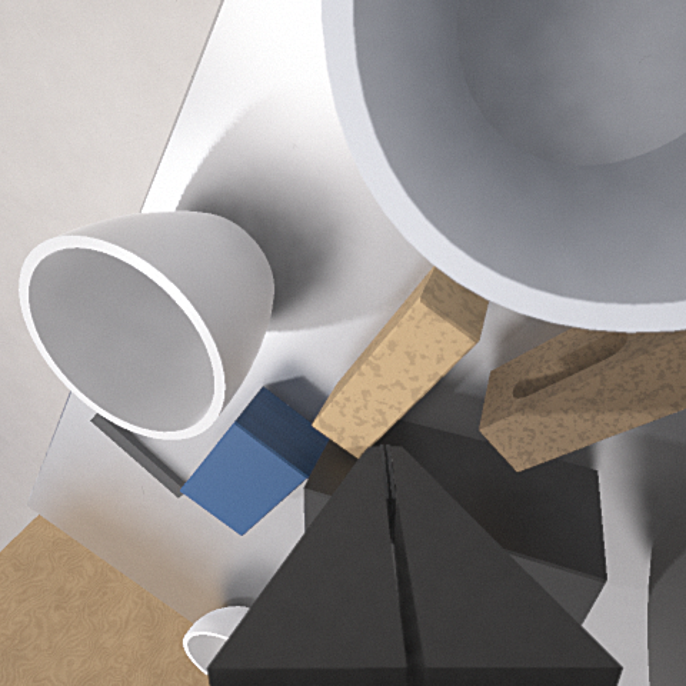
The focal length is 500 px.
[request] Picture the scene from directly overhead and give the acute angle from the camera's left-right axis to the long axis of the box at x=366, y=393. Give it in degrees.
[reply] 59
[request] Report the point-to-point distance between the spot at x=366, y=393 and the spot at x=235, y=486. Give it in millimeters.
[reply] 94
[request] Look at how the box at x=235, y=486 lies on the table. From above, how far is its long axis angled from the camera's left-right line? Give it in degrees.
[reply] 56
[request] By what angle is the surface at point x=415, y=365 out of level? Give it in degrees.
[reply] 0
